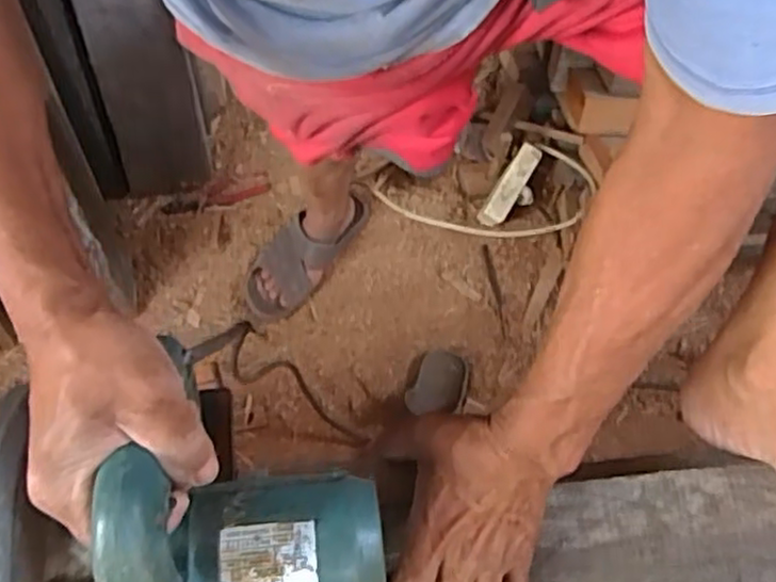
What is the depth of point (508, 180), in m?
1.35
